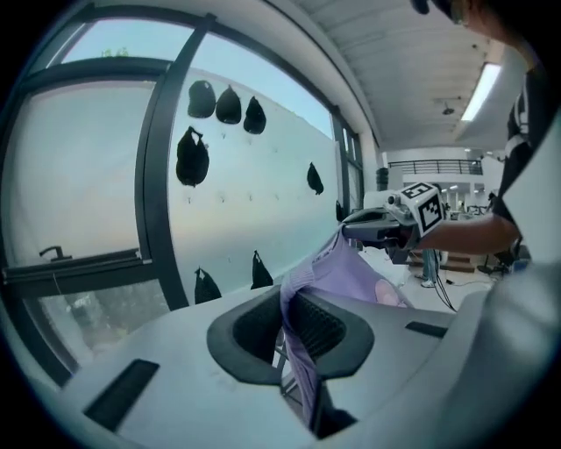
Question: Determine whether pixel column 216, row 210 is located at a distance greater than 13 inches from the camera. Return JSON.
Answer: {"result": true}

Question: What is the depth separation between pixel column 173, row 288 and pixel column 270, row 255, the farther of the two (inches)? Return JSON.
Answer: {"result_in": 17.6}

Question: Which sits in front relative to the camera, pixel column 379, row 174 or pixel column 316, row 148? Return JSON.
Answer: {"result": "pixel column 379, row 174"}

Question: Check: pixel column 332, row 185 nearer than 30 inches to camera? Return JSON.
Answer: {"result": false}

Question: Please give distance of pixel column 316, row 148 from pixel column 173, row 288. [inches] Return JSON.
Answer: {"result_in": 54.4}

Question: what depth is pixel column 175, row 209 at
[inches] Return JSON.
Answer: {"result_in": 17.3}

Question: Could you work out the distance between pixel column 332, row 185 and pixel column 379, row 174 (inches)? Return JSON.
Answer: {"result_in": 25.7}

